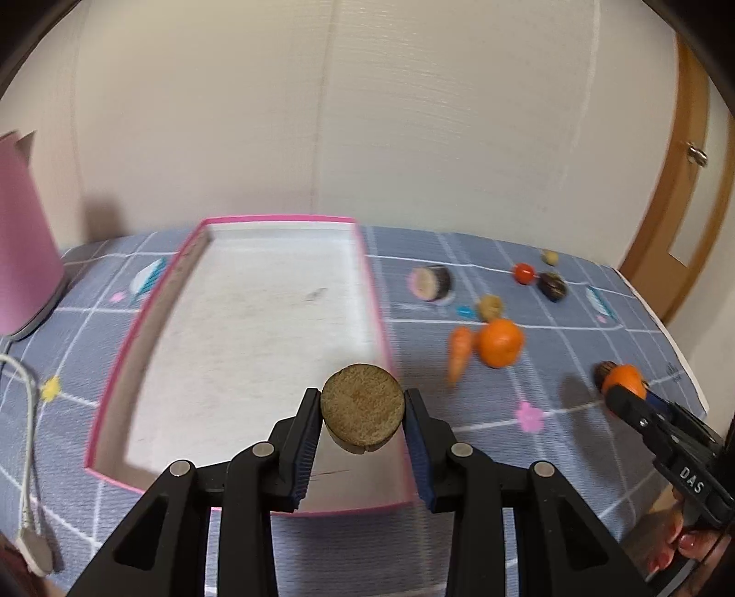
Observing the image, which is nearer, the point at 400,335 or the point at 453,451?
the point at 453,451

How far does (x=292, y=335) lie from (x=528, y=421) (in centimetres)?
19.8

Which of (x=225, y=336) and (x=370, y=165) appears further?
(x=370, y=165)

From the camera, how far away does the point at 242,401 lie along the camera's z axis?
0.168 m

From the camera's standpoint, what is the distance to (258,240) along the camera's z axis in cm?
31.0

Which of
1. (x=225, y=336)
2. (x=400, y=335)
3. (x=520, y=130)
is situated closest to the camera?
(x=225, y=336)

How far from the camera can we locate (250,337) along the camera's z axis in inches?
8.16

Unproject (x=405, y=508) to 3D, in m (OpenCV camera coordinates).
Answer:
(0.025, 0.107, 0.134)

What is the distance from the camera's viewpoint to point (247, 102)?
0.240 m

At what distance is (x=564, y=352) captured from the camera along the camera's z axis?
9.60 inches

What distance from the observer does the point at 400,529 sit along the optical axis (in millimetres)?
124

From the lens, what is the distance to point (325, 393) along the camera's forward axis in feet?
0.361

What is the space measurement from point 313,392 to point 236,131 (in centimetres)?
32.8

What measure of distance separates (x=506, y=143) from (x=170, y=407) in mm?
483

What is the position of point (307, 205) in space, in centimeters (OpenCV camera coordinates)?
(-7.3, -15.4, 35.2)

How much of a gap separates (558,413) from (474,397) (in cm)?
8.6

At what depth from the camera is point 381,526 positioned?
12.5 cm
